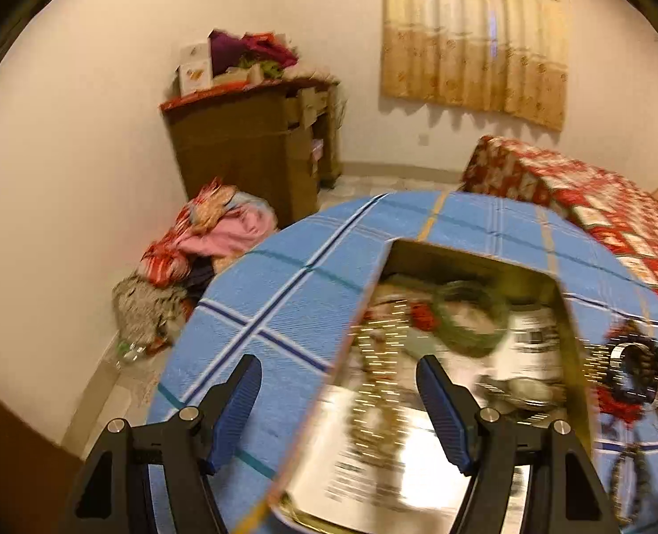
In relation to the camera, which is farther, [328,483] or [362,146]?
[362,146]

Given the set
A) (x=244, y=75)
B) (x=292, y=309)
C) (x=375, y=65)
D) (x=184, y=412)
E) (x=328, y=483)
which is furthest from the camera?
(x=375, y=65)

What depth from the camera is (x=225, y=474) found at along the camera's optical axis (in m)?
0.105

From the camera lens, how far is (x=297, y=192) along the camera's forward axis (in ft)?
3.895

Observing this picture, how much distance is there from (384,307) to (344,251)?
0.250 feet

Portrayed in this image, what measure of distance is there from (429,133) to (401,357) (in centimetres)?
212.5

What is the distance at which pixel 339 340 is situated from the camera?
0.588ft

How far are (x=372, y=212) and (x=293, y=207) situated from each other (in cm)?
90.6

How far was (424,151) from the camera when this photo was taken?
1936 mm

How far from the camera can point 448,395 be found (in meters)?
0.080

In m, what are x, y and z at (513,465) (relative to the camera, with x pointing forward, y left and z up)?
(0.044, -0.047, -0.050)

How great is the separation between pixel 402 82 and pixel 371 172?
2.614 feet

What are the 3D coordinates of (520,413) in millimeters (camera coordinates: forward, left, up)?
(120, -119, -88)

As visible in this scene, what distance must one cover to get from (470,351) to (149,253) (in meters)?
1.134

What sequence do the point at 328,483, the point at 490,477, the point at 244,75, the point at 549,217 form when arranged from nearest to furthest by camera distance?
the point at 490,477 < the point at 328,483 < the point at 549,217 < the point at 244,75

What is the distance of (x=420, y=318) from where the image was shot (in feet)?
0.599

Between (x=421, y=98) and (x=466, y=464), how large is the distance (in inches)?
83.70

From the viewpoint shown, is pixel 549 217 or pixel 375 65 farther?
pixel 375 65

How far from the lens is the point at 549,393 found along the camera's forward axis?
0.382 feet

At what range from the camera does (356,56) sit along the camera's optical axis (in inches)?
61.30

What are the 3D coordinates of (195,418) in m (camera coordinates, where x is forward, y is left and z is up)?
(0.068, 0.042, -0.046)

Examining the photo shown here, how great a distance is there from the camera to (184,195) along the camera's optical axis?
1184 millimetres
